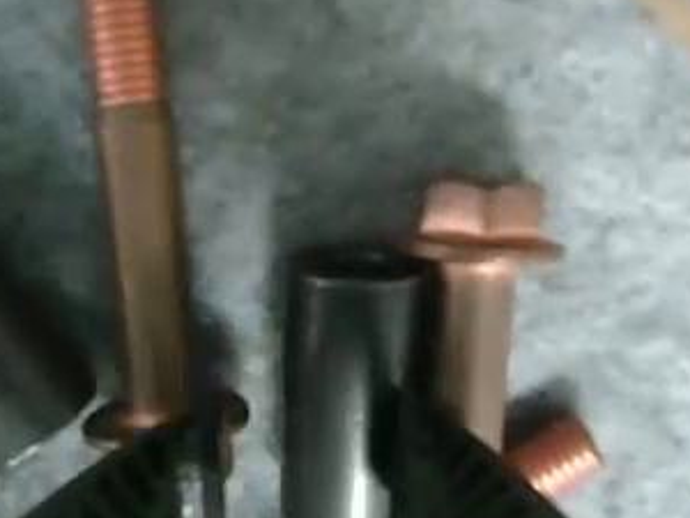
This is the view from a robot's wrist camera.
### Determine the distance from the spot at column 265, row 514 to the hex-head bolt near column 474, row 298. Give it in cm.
roughly 4.3cm

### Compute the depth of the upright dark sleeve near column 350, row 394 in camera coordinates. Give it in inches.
Roughly 4.7in from the viewpoint.

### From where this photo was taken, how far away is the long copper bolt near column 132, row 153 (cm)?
It's roughly 12.0cm from the lens.

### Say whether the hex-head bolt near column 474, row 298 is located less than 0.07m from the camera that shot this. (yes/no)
No.

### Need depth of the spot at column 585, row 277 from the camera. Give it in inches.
Somewhere near 5.3in.

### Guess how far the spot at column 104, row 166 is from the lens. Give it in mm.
Roughly 122mm from the viewpoint.

